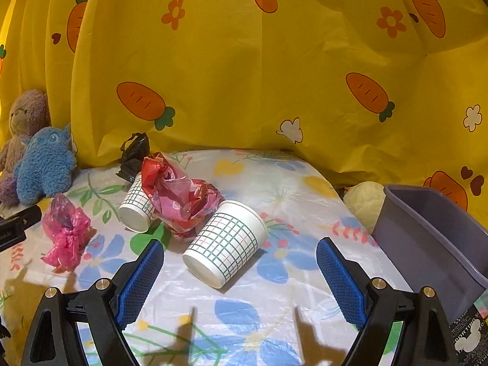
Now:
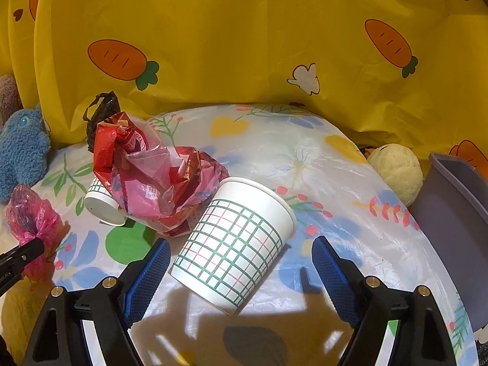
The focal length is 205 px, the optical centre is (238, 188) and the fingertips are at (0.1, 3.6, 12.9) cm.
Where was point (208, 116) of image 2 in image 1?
[212, 158]
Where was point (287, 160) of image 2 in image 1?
[270, 195]
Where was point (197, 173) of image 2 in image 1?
[206, 196]
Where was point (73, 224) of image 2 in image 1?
[100, 229]
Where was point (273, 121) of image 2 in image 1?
[263, 165]
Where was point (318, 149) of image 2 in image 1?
[296, 187]
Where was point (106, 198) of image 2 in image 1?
[138, 209]
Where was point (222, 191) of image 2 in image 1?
[221, 208]
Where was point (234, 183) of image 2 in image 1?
[229, 204]
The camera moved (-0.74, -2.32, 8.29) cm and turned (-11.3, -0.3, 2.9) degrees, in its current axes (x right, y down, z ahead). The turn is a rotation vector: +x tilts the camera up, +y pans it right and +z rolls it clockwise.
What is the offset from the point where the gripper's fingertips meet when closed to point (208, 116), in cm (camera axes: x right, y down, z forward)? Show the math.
In image 1: (212, 158)
Lens distortion: small
Corrected for the turn = (212, 158) rotated by (11.3, 0.3, -2.9) degrees = (209, 116)
Parallax in x = 209 − 208 = 1 px, too small to triangulate
Depth ≈ 33.3 cm
Right of the camera ≈ -5.2 cm
Down from the camera ≈ -12.3 cm
From the fingertips = (right, down, depth) − fingertips = (-5.2, -12.3, 33.3) − (0.1, 3.6, 12.9) = (-5.3, -15.9, 20.4) cm
Is that point where the fingertips would close? no
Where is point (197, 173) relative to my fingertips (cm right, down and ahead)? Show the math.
In image 1: (206, 196)
Lens distortion: small
Corrected for the turn = (206, 196) rotated by (11.3, 0.3, -2.9) degrees = (206, 157)
Parallax in y = 157 − 173 = -16 px
Pixels from centre = 157 − 188 = -31 px
Depth = (focal length × move down − pixels from centre × move ahead) ÷ parallax = (205 × (-2.32) − (-31) × 8.29) ÷ (-16) = (-475.6 − (-256.99)) ÷ (-16) = -218.61 ÷ (-16) = 13.7 cm
Right of the camera = (x − centre x) × depth ÷ focal length = (197 − 238) × 13.7 ÷ 205 = -2.7 cm
Down from the camera = (y − centre y) × depth ÷ focal length = (173 − 188) × 13.7 ÷ 205 = -1.0 cm
From the fingertips = (right, down, depth) − fingertips = (-2.7, -1.0, 13.7) − (0.1, 3.6, 12.9) = (-2.8, -4.6, 0.8) cm
Is that point where the fingertips would close? no
